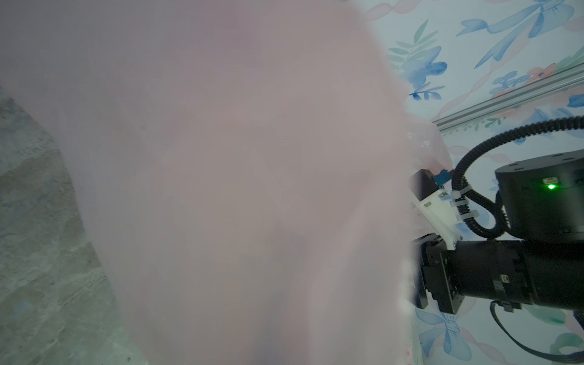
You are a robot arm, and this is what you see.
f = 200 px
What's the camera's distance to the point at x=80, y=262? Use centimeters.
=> 15.8
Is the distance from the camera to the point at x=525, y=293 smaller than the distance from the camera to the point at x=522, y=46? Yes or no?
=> yes
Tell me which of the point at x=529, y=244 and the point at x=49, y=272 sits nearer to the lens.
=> point at x=49, y=272
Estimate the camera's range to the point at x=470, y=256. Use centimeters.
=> 21.2
